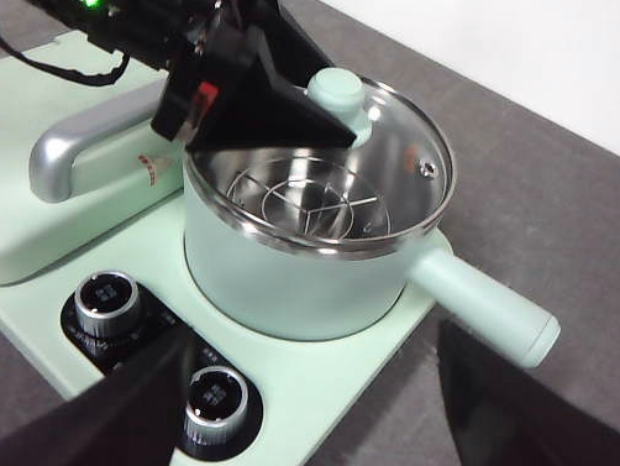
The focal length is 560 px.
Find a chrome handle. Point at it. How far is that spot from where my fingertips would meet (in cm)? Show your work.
Where the fingertips would meet: at (319, 340), depth ≈ 12.3 cm
Chrome handle: at (53, 153), depth ≈ 31.3 cm
Ahead = object depth − fingertip depth = 31.3 − 12.3 = 19.0 cm
Right of the fingertips ≈ -14.7 cm
Down from the fingertips ≈ -5.9 cm
Distance = √(ahead² + right² + down²) = √(19.0² + (-14.7)² + (-5.9)²) = 24.7 cm
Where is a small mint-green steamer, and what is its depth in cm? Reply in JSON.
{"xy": [306, 240], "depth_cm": 27.0}
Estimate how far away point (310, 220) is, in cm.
36.7
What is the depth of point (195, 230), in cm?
31.5
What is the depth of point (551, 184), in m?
0.573
